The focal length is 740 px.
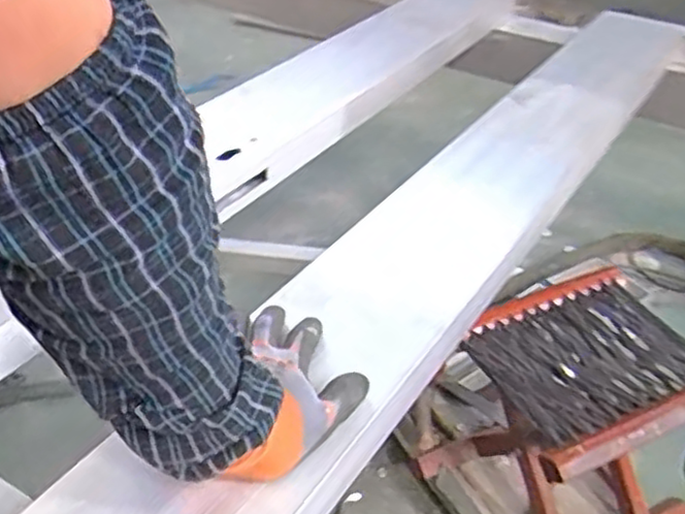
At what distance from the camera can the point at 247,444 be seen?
17.60 inches

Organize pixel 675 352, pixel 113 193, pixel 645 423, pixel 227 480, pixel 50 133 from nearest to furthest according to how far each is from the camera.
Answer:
1. pixel 50 133
2. pixel 113 193
3. pixel 227 480
4. pixel 645 423
5. pixel 675 352

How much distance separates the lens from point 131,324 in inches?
13.67

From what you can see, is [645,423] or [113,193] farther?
[645,423]

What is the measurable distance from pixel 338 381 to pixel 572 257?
4.131ft

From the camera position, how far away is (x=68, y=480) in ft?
1.615

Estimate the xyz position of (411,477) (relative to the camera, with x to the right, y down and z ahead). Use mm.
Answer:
(115, 370, 1221)

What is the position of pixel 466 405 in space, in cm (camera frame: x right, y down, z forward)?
(20.6, 24.6, 121.3)

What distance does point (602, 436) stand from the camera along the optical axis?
0.824 metres

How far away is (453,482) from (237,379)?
29.38 inches

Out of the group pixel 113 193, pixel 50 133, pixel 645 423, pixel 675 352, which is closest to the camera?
pixel 50 133

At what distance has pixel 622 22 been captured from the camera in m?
1.377

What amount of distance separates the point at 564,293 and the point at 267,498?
646 millimetres

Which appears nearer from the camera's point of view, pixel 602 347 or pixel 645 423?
pixel 645 423

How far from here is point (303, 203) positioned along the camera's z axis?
1.860m

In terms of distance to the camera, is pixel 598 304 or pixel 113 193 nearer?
pixel 113 193

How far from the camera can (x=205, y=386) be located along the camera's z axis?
1.355 feet

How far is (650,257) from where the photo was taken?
5.588 feet

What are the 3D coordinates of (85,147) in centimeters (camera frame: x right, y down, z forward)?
(-9.5, -4.1, 27.6)

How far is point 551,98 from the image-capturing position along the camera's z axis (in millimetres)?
1029

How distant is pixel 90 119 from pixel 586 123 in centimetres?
80.2

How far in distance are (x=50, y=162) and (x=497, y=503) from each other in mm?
953
